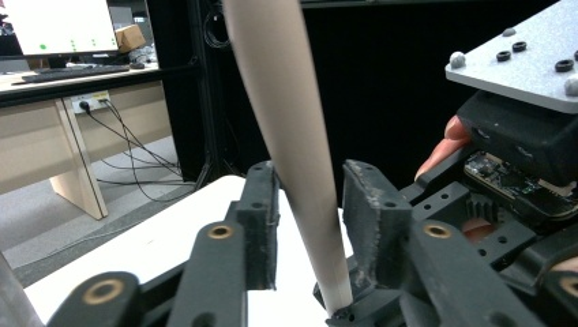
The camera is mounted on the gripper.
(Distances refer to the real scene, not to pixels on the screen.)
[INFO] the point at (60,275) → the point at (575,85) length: 22.3 inches
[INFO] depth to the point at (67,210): 66.9 inches
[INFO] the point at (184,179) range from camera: 64.4 inches
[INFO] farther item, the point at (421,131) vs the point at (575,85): The point at (421,131)
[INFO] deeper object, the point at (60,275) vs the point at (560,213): The point at (60,275)
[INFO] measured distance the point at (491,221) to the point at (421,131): 38.8 inches
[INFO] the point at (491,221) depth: 5.7 inches
